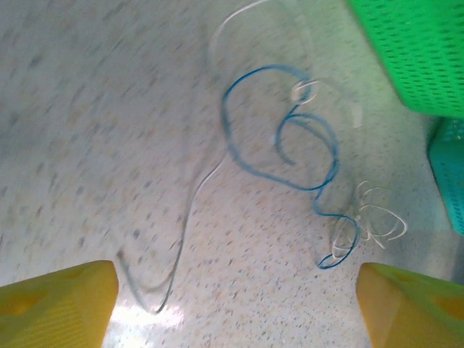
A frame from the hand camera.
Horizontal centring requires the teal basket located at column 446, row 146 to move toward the left.
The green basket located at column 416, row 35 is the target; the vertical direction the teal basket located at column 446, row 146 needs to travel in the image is up.
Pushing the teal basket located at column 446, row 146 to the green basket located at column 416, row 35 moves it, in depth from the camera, closer
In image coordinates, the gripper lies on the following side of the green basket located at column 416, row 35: left.
